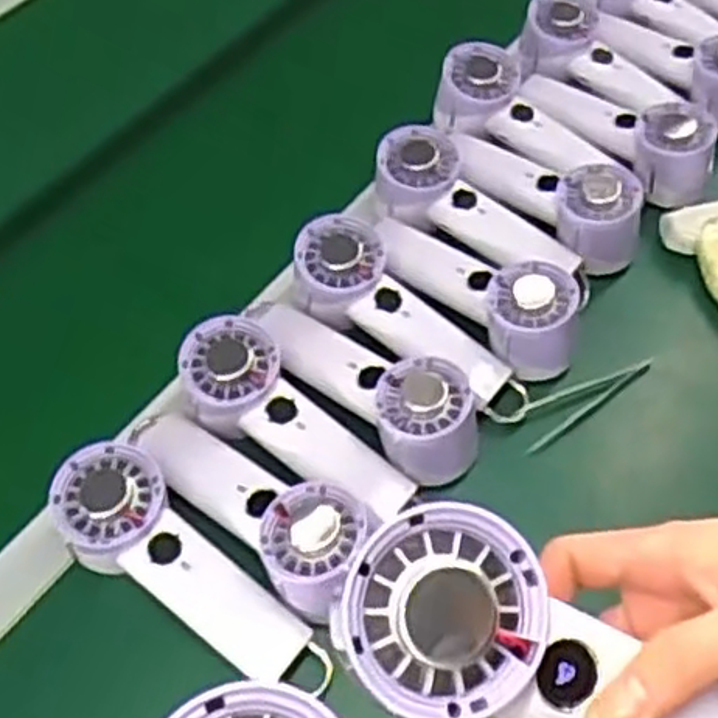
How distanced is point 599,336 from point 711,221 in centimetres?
13.8

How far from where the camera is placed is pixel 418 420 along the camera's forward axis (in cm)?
64.6

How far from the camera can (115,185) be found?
2.135 metres

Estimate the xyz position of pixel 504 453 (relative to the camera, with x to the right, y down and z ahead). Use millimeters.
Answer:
(104, 66, 718)

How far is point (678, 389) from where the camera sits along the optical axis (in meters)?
0.732

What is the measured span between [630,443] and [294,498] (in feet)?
0.834

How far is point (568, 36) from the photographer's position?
0.861 metres

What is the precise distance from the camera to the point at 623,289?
770 mm

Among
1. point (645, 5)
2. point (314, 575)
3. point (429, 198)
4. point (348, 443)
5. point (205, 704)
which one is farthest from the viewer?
point (645, 5)

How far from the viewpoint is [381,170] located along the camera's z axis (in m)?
0.770

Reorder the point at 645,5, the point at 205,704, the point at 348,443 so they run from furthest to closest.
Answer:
the point at 645,5 > the point at 348,443 > the point at 205,704

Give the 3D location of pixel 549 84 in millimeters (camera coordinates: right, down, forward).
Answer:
(169, -244, 868)

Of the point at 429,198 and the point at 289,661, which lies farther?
the point at 429,198

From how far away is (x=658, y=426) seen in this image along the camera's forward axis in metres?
0.724

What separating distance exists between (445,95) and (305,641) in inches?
18.02

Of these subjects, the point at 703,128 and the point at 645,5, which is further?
the point at 645,5

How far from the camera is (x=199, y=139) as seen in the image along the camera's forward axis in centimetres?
214.3

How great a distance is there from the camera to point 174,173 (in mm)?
2182

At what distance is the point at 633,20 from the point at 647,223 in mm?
239

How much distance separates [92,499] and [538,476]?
0.983ft

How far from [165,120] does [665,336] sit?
5.078ft

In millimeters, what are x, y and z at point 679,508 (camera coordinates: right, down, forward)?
(231, 108, 719)
